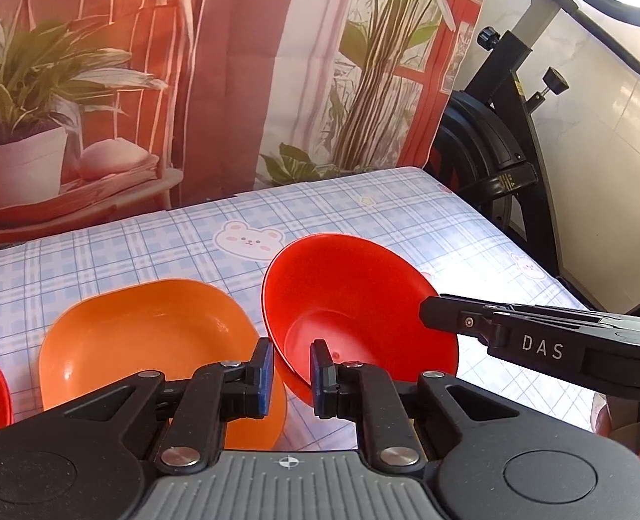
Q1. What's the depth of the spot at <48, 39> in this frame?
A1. Close to 23.4 centimeters.

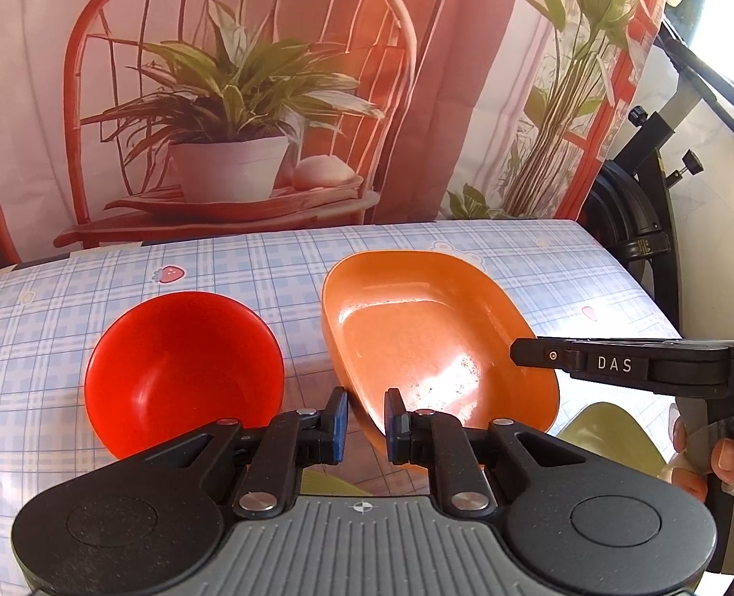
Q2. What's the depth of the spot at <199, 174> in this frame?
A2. Close to 37.5 centimeters.

